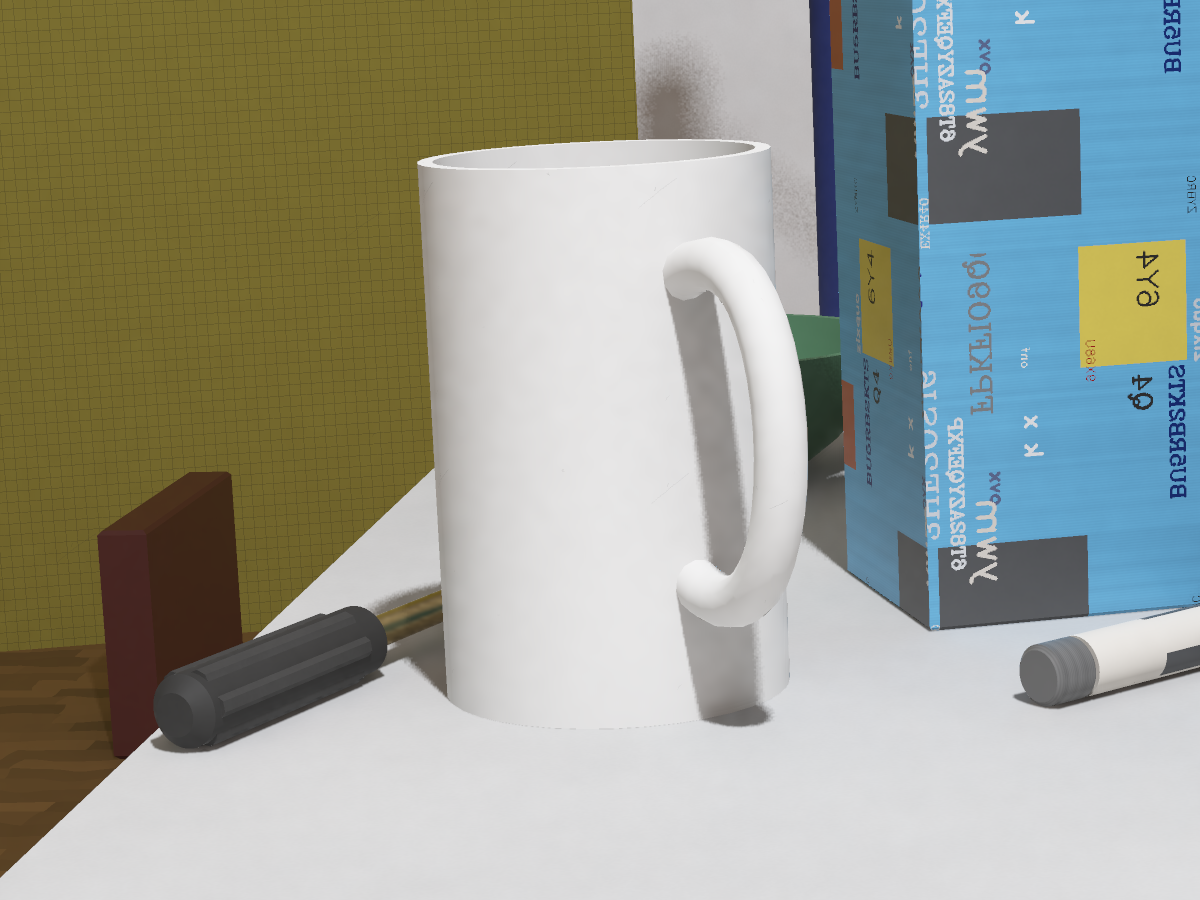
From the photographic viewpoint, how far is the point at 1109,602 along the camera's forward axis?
2.129 feet

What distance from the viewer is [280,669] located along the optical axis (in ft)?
1.93

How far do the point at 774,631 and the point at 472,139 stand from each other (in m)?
2.87

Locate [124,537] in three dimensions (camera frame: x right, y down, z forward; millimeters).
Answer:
(-463, 85, 2916)

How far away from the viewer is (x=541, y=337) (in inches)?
22.26

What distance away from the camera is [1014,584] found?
0.64m

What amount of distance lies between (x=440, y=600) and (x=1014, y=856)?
0.19m

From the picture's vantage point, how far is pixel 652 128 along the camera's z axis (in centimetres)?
142.4

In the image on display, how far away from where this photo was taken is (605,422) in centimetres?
56.6

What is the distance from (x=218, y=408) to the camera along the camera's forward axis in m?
3.43

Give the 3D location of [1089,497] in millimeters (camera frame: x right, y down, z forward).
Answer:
(105, 10, 644)

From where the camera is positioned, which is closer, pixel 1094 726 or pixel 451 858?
pixel 451 858

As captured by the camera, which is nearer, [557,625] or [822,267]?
[557,625]

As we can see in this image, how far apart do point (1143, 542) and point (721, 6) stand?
797 mm

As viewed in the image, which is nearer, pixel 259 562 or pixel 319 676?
pixel 319 676

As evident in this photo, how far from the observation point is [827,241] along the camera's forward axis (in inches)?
38.51

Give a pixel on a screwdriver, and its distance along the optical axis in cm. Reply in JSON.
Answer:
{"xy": [282, 671], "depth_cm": 58.9}

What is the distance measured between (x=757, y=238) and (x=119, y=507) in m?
2.92
